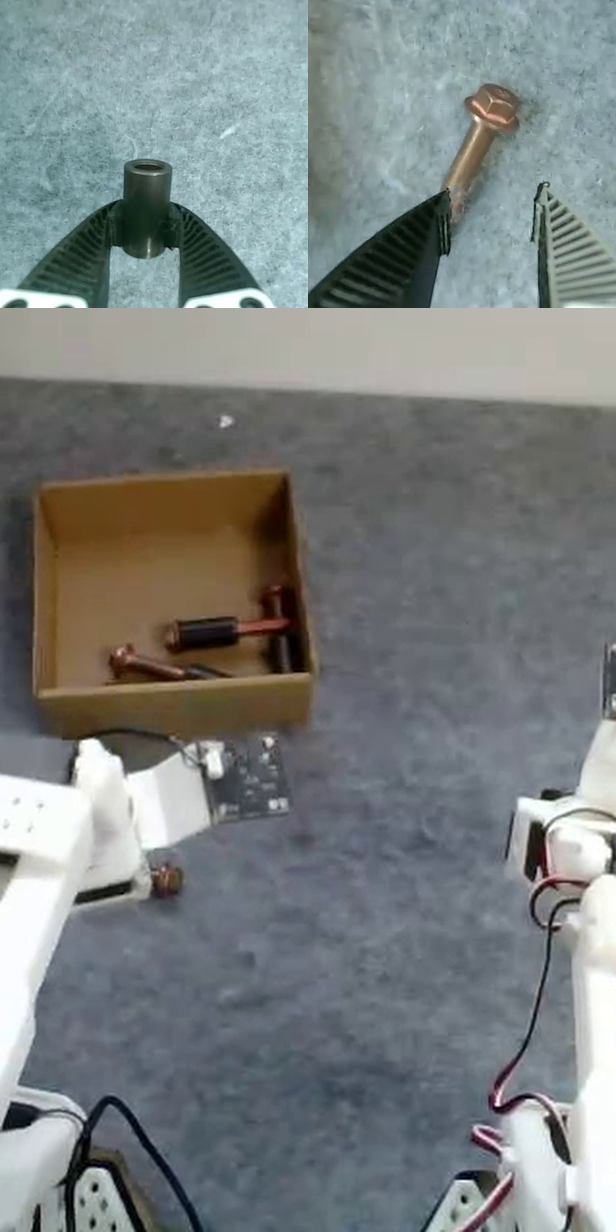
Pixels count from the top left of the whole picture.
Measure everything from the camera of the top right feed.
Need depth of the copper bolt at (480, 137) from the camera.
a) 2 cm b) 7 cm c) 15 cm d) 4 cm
c
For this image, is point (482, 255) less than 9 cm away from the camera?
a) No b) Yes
a
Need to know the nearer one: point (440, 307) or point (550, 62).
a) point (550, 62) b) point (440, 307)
a
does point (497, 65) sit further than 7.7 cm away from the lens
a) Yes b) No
a
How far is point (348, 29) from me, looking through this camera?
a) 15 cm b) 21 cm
a
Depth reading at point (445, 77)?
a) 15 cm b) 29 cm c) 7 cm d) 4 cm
a
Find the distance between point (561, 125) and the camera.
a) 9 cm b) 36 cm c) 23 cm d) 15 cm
d
